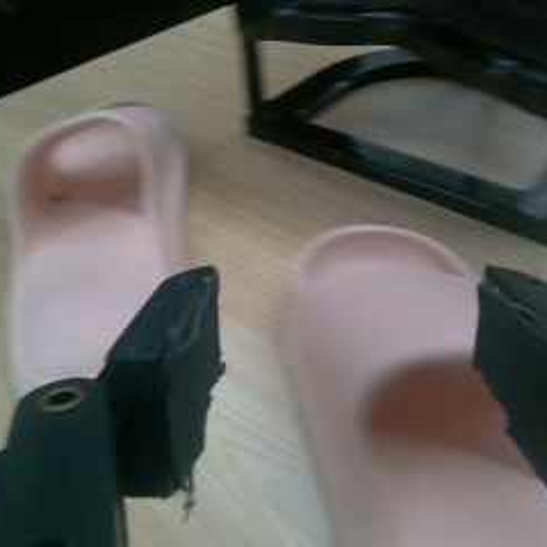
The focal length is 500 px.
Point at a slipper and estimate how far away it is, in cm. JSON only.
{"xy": [101, 176], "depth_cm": 34.4}
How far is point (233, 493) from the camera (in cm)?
21.0
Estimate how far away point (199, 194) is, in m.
0.358
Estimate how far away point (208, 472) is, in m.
0.217
